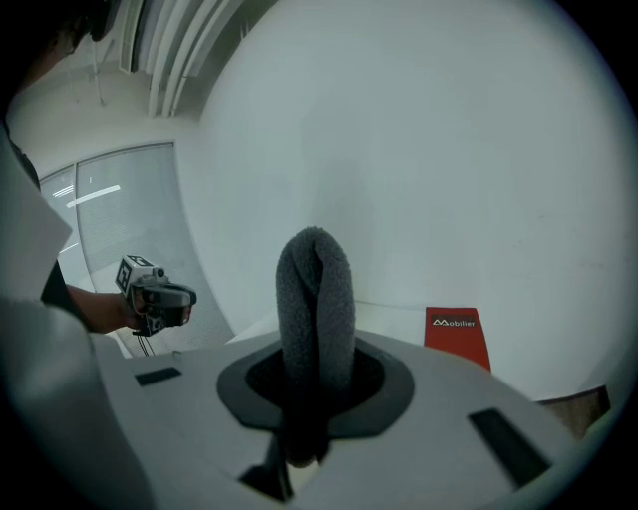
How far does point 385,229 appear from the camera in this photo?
45.9 centimetres

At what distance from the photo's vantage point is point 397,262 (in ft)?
1.533

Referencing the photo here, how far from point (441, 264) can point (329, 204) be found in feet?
1.410

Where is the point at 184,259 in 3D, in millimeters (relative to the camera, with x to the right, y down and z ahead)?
(-1292, 68, 1168)

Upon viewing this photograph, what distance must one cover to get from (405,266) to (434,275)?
9.7 cm

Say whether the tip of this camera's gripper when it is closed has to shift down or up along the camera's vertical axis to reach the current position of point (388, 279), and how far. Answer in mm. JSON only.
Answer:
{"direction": "down", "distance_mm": 44}

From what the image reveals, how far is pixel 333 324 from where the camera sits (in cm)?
6.3

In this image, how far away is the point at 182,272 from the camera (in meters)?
1.152

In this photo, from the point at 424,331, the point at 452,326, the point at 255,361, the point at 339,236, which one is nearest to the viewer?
the point at 255,361

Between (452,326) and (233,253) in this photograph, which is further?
(233,253)

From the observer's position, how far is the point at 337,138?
44.0 centimetres

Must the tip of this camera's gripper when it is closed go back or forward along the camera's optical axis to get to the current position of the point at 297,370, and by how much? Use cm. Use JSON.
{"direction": "back", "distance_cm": 4.6}

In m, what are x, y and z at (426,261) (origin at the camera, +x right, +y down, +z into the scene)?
(0.331, 0.028, 0.406)

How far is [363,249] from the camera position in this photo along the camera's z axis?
53.2 centimetres

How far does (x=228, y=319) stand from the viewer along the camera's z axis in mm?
1458

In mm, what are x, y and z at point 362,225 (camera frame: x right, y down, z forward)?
(150, -93, 503)

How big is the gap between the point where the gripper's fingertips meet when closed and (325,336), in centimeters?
4.8

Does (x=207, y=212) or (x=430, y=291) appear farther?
(x=207, y=212)

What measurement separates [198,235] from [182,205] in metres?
0.353

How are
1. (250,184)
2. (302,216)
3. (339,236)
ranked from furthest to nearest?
(250,184) → (302,216) → (339,236)

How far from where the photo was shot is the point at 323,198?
0.560 metres

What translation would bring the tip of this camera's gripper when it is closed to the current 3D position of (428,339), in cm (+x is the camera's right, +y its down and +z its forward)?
(30.0, 18.0, 21.1)

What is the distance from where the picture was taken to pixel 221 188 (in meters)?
0.944

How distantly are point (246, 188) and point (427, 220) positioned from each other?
0.891 metres

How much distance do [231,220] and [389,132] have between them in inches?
40.19

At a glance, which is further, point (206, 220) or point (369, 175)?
point (206, 220)

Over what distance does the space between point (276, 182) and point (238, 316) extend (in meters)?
1.294
